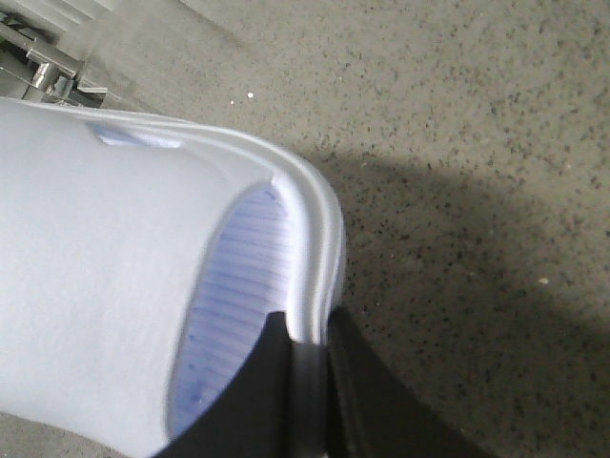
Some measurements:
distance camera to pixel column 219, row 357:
145 mm
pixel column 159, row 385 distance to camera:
132 mm
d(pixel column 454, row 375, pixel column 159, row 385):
111 mm
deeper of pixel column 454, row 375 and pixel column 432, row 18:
Pixel column 432, row 18
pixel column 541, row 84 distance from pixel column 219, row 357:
173 mm
